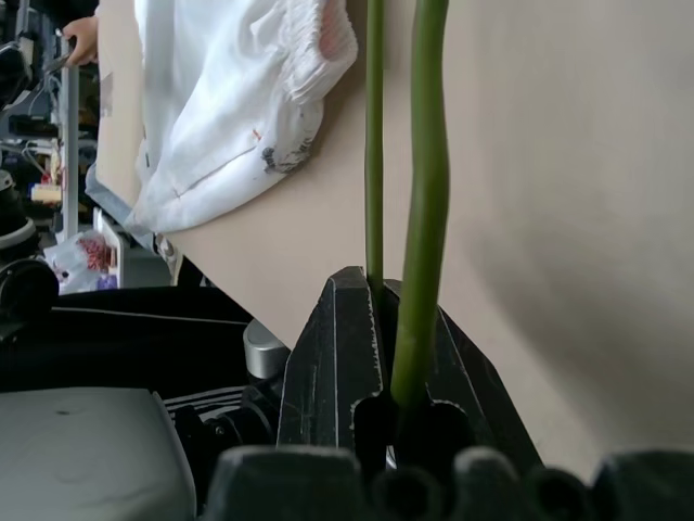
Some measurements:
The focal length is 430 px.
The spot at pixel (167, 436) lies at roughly 12.7 inches from the camera.
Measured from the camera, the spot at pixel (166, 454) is 12.0 inches away.
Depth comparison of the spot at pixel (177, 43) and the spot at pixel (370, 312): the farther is the spot at pixel (177, 43).
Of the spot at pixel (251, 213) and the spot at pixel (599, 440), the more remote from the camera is the spot at pixel (251, 213).
